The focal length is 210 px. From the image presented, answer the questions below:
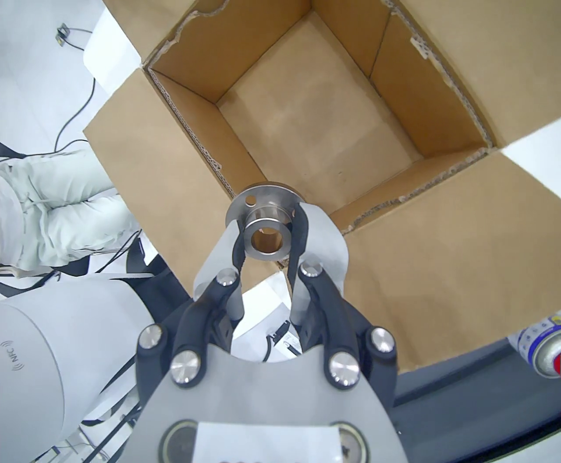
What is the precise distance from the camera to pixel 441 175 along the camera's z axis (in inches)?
7.17

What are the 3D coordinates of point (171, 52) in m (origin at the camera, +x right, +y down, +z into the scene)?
(-0.122, -0.208, 0.239)

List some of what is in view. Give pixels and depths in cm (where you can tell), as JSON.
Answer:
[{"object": "red-capped can", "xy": [544, 351]}, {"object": "steel flange", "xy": [267, 197], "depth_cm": 12.0}, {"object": "box", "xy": [237, 48], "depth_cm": 29.3}]

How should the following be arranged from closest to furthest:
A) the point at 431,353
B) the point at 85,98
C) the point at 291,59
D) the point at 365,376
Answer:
the point at 365,376, the point at 431,353, the point at 291,59, the point at 85,98

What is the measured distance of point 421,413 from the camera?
584 mm

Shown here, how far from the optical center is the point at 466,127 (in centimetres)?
17.3

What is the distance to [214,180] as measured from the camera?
0.241 m

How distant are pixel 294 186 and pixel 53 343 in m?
0.410

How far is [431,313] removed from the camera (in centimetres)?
14.8

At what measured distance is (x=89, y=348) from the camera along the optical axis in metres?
0.283

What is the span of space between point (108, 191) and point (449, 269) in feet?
3.101

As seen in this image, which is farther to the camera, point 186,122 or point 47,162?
point 47,162

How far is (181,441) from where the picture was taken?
0.046 meters

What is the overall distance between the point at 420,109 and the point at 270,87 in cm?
23.3

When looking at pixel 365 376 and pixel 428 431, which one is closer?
pixel 365 376

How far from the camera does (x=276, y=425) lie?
48mm

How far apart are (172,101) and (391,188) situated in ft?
0.955

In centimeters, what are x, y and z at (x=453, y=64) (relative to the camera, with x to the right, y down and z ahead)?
(14.6, -12.9, 15.0)
